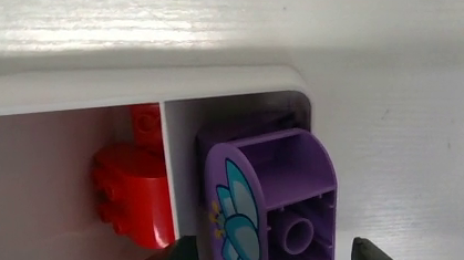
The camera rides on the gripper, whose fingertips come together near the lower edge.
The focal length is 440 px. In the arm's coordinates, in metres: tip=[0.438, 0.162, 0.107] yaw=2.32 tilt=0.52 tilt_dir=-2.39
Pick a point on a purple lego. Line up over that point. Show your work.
Purple lego: at (269, 182)
Spot straight below the gripper: (272, 248)
Gap right in the picture ≈ -0.002 m
Gap up in the picture ≈ 0.023 m
Picture right, in the arm's axes = (cos(yaw), sin(yaw)) = (cos(2.32), sin(2.32)) = (-0.681, 0.732)
Picture up, in the arm's axes = (-sin(yaw), cos(yaw)) = (-0.732, -0.681)
Move = gap right · picture right + gap up · picture up = -0.002 · (-0.681, 0.732) + 0.023 · (-0.732, -0.681) = (-0.015, -0.017) m
New position = tip + move = (0.438, 0.162) + (-0.015, -0.017) = (0.423, 0.145) m
Length of the move = √((-0.015)² + (-0.017)²) = 0.023 m
Lined up before the move (within 0.02 m)? 0.023 ≥ 0.02, so no
